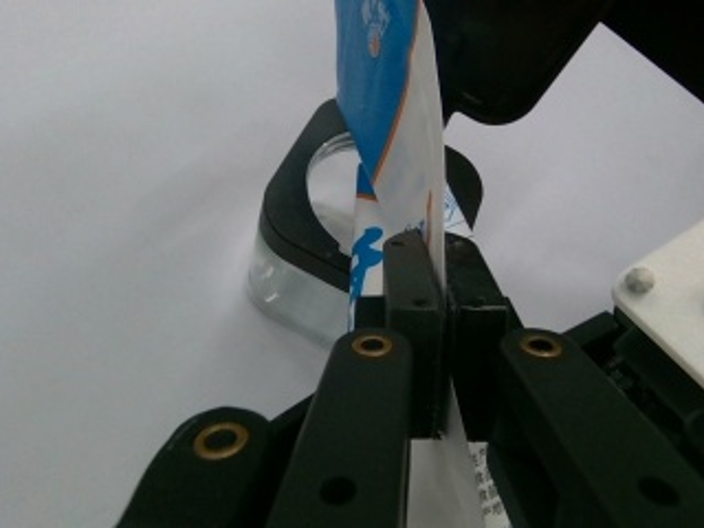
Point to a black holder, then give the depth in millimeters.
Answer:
(295,207), 163 millimeters

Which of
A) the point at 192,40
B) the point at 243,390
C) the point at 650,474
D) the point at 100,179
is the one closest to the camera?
the point at 650,474

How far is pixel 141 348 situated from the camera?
20.8cm

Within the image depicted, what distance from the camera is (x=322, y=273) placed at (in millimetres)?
163

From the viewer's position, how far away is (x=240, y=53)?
29.3 cm

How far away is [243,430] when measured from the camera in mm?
62

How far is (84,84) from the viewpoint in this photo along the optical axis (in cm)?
25.5

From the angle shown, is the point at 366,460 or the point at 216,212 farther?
the point at 216,212

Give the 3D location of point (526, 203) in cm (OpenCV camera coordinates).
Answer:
(11.4, -3.9, 30.5)

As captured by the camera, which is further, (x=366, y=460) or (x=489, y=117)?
(x=489, y=117)

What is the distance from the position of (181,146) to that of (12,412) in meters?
0.14

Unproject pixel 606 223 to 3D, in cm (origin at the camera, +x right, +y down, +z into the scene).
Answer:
(17.5, -2.8, 31.7)

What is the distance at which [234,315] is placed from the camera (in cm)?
22.5

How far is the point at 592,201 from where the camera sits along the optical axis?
0.32 m

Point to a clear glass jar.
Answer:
(291, 282)

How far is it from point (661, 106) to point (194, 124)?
0.38 meters

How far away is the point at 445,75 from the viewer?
18.5 cm

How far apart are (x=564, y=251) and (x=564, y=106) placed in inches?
5.19

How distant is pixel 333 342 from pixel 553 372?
0.17 metres
